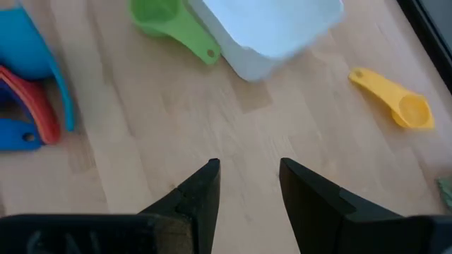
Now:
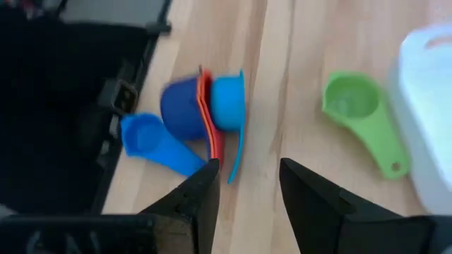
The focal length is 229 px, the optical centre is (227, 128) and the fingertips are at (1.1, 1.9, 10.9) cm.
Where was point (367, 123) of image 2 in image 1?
[176, 22]
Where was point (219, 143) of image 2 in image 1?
[40, 99]
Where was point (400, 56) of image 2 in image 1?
out of view
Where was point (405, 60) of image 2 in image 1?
out of view
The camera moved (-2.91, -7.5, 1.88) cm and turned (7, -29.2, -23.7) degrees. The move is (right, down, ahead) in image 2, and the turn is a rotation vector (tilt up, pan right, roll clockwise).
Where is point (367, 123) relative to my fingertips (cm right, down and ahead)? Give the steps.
In image 1: (176, 22)
Lens distortion: small
Without the rotation = (176, 22) rotated by (-7, 29.2, 23.7) degrees = (335, 62)
Shift in y = 62 - 123 = -61 px
Pixels from centre = 62 - 128 = -66 px
Depth = (focal length * move down - pixels from centre * move ahead) / shift = (229 * (-7.5) - (-66) * 1.88) / (-61) = (-1717.5 - (-124.08)) / (-61) = -1593.42 / (-61) = 26.1 cm
Right of the camera ≈ 16.1 cm
Down from the camera ≈ -0.6 cm
Offset = (right, down, depth) - fingertips = (16.1, -0.6, 26.1) - (1.1, 1.9, 10.9) = (15.0, -2.5, 15.2) cm
Would closing now pinch that exact spot? no
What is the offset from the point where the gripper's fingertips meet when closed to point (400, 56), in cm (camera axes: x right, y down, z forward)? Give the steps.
In image 1: out of view, so can't triangulate
Depth by eye ≈ 24.3 cm
Right of the camera ≈ 18.6 cm
Down from the camera ≈ -7.8 cm
Offset = (right, down, depth) - fingertips = (18.6, -7.8, 24.3) - (1.1, 1.9, 10.9) = (17.5, -9.7, 13.4) cm
Would closing now pinch that exact spot? no
